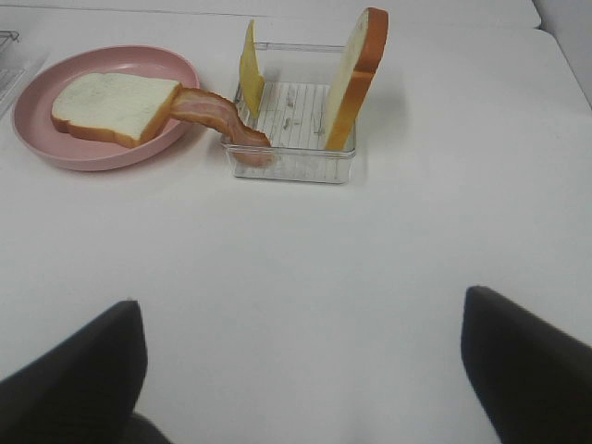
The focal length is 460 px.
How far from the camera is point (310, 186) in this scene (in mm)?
464

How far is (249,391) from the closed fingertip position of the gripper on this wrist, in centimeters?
24.1

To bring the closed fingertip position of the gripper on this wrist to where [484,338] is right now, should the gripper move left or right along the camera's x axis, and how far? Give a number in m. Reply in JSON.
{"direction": "right", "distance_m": 0.043}

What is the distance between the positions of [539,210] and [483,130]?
116 millimetres

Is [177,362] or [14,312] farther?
[14,312]

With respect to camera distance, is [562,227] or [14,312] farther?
[562,227]

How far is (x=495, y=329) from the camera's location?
0.337 feet

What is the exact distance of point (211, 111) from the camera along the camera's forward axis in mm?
445

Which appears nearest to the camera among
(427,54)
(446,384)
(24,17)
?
(446,384)

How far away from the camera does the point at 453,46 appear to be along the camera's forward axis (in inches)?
24.45

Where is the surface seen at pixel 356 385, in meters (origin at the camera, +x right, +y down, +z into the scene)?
(0.043, 0.130, 0.336)

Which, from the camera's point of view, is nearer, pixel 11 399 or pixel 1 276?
pixel 11 399

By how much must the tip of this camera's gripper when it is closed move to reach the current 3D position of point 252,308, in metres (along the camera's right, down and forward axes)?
(-0.036, 0.053, 0.258)

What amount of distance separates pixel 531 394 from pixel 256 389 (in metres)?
0.27

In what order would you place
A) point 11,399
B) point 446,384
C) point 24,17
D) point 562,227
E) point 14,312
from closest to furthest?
point 11,399 → point 446,384 → point 14,312 → point 562,227 → point 24,17

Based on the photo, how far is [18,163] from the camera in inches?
19.41

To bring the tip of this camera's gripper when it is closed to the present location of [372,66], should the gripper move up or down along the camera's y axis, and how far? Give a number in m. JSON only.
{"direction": "up", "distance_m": 0.153}

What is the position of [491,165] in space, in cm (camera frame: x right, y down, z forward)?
(20.1, -4.1, 47.8)

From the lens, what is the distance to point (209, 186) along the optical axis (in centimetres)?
46.8

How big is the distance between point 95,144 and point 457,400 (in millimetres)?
424

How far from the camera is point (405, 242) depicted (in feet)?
1.37

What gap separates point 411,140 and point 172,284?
0.957ft

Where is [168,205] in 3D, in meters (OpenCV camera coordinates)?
(-0.125, 0.001, 0.452)

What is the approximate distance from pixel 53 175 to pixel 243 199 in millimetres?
202

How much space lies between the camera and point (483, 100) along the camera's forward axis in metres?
0.55

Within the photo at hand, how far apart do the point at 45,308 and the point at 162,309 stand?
9.6 centimetres

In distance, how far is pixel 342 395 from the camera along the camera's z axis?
1.088ft
